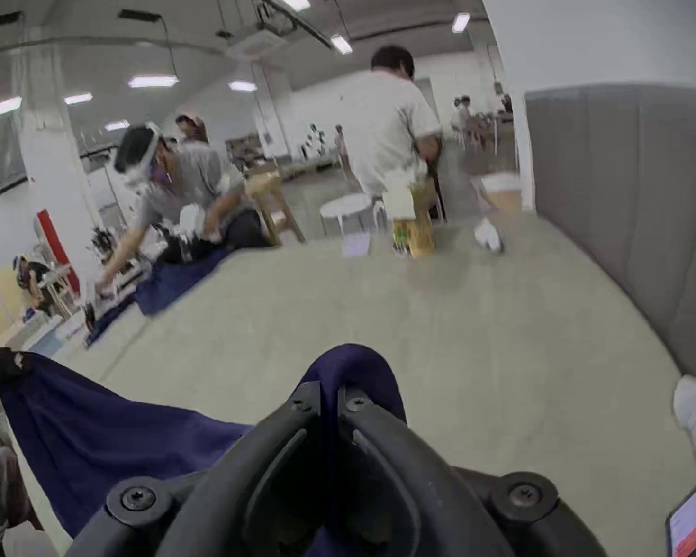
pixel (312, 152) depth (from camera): 316 inches
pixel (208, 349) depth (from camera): 21 inches
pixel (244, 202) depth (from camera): 51 inches
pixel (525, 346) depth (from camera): 14 inches
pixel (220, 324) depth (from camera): 25 inches
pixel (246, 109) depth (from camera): 294 inches
